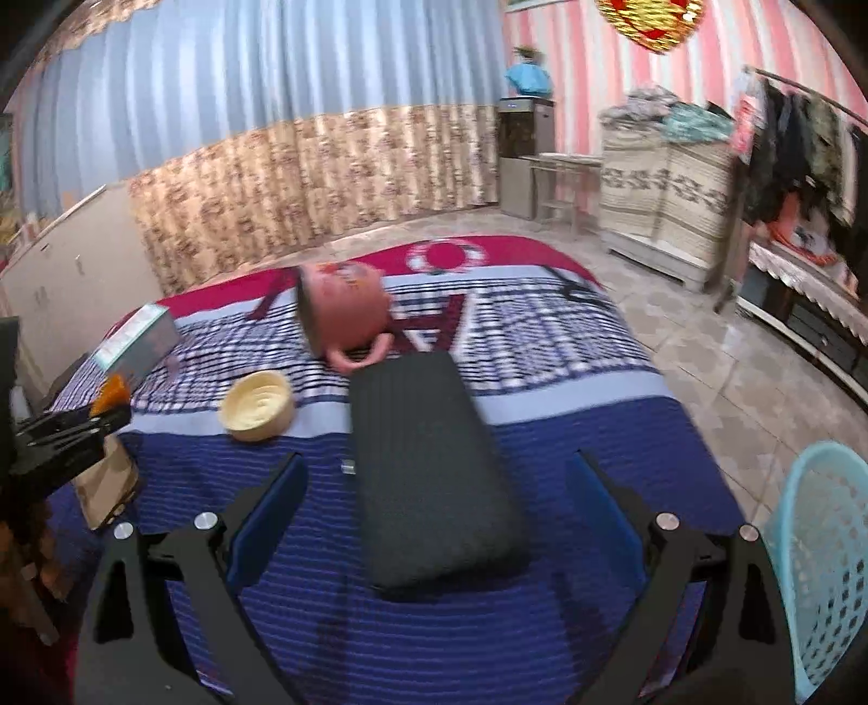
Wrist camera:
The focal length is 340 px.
Would you mind estimating how wide the black flat case is?
A: 0.077 m
B: 0.178 m
C: 0.117 m
A: 0.077 m
I want to know how far the black flat case is from the camera.
A: 0.166 m
B: 0.084 m
A: 0.166 m
